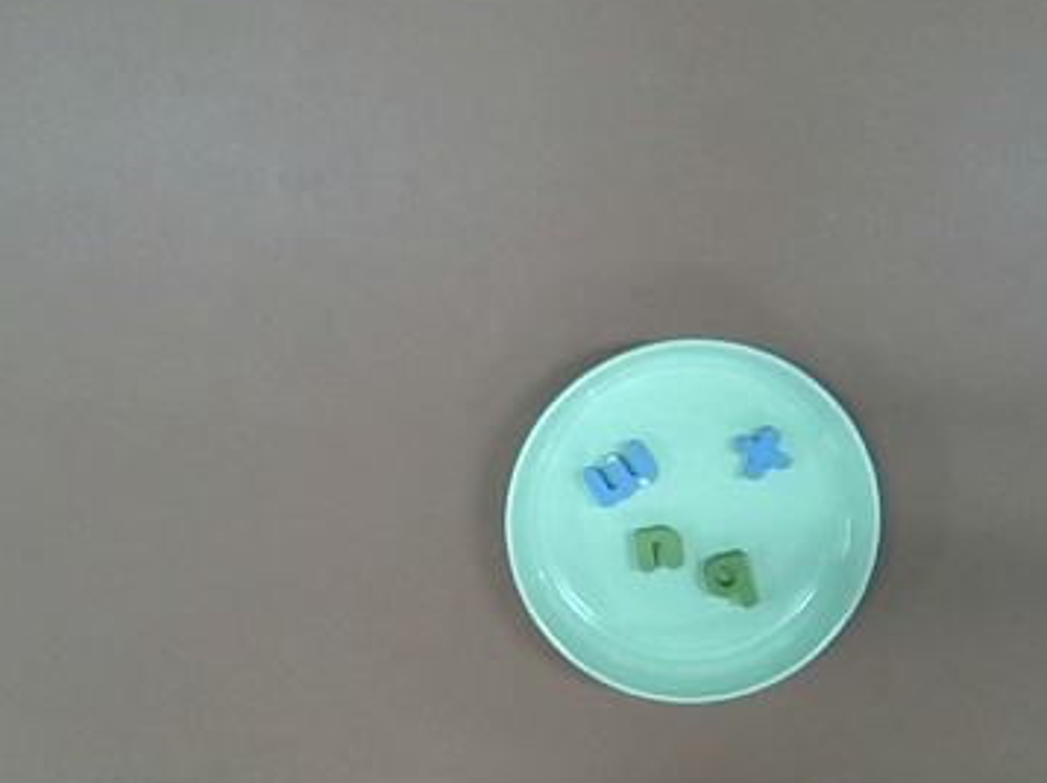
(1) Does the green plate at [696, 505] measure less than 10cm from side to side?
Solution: no
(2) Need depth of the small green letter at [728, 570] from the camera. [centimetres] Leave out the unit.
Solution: 62.9
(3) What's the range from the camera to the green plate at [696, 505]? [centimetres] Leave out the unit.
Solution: 62.9
